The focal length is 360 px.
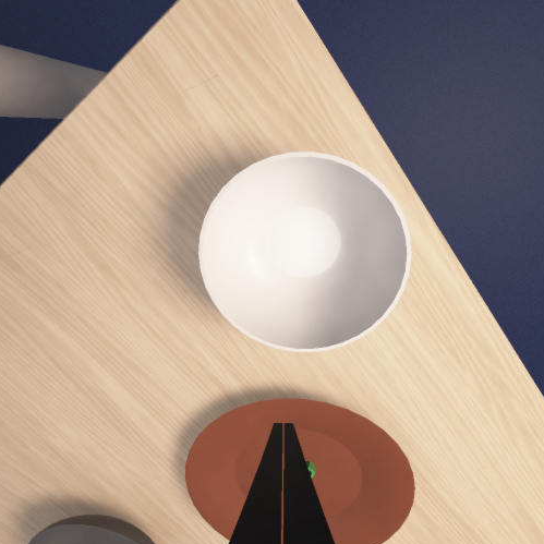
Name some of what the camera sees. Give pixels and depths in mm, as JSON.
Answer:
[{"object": "plate", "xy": [339, 454], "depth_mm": 392}, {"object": "bowl", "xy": [304, 252], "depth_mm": 311}]

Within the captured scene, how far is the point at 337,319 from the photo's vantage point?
0.994 feet

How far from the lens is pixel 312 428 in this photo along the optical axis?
1.251 feet

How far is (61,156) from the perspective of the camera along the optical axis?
30.8 centimetres

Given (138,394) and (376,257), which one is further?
(138,394)

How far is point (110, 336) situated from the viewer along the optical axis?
0.372 m

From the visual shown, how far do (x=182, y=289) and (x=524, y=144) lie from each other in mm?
1194

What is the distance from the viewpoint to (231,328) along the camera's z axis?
1.157 ft

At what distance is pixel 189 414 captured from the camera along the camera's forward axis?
0.399m

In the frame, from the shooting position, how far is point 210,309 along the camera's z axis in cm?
34.7

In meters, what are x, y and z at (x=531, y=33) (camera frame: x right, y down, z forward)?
(0.713, -0.656, 0.976)

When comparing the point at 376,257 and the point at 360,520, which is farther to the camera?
the point at 360,520

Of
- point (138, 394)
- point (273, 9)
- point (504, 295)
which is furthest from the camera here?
point (504, 295)

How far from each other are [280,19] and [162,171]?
144 millimetres

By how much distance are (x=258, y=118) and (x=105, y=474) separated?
17.65 inches

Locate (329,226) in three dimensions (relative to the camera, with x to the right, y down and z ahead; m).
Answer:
(0.048, -0.038, 0.301)

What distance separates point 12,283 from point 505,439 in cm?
51.8

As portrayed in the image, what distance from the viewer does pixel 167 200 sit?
31.2cm
